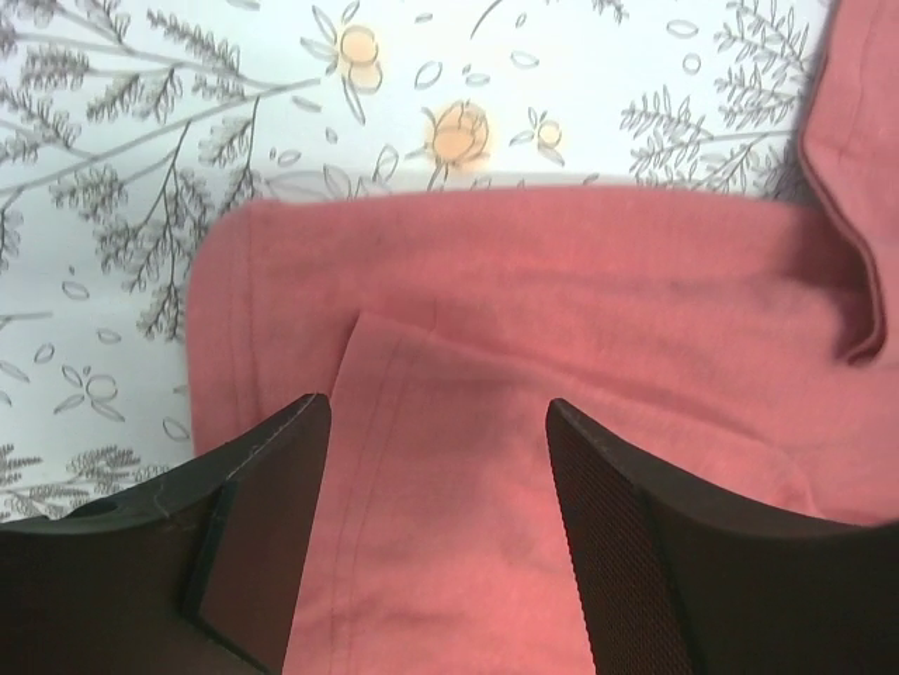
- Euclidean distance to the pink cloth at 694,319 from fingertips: 8.9 cm
